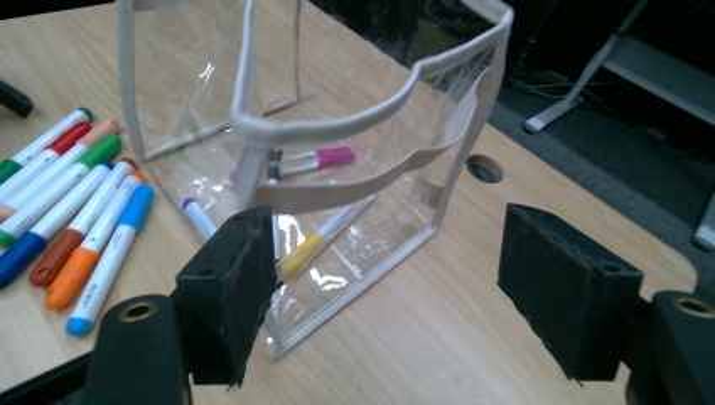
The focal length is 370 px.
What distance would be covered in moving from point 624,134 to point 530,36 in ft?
2.207

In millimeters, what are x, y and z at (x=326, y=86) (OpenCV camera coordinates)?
(-42, -158, 500)

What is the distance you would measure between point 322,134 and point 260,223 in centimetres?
6.5

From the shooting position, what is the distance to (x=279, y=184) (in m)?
0.156

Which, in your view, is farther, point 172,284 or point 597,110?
point 597,110

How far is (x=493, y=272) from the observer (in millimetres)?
360

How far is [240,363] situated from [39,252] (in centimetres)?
31.8

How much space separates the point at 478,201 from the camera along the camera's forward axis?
1.367 ft

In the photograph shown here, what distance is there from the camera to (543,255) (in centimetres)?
8.0

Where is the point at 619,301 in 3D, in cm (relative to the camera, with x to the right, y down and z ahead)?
(4.7, 1.8, 6.6)

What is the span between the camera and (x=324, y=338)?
0.958 ft

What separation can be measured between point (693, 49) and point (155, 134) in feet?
6.834

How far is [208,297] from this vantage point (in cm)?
6.4

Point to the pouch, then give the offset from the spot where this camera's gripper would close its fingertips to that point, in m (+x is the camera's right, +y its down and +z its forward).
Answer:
(354, 127), offset (-0.010, -0.037, 0.036)

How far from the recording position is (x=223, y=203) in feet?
1.157

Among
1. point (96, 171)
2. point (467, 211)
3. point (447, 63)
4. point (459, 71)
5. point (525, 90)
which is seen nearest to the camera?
point (447, 63)

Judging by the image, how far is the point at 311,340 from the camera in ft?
0.948
